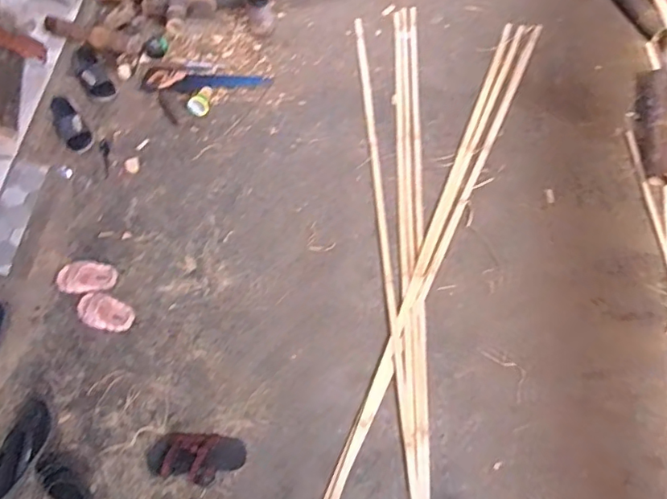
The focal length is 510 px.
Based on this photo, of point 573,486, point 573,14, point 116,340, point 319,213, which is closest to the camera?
point 573,486

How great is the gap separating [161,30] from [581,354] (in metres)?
1.937

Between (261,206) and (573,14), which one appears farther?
(573,14)

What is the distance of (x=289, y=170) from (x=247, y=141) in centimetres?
21.1

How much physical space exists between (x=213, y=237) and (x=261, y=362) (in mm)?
458

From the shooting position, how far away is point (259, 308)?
1603 millimetres

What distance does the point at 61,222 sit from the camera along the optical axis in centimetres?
173.3

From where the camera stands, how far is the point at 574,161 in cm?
177.0

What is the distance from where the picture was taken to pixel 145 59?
6.641 ft

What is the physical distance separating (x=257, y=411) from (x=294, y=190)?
0.743m

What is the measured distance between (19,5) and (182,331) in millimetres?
1593

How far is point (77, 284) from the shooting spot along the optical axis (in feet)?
5.329

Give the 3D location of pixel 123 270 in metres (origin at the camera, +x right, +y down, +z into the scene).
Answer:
(-0.684, 0.068, 1.666)

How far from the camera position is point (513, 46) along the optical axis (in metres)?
1.972

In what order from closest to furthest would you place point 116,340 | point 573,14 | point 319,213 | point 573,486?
1. point 573,486
2. point 116,340
3. point 319,213
4. point 573,14

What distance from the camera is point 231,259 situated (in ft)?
5.488

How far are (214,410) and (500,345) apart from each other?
33.72 inches

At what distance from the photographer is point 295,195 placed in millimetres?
1769

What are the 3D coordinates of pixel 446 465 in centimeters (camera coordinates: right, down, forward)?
(30.8, 59.2, 141.6)

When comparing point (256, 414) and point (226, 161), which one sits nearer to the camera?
point (256, 414)

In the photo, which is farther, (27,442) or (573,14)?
(573,14)

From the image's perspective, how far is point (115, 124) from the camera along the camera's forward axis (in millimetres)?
1903

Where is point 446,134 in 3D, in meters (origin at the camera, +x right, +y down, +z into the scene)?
(0.403, -0.412, 1.834)
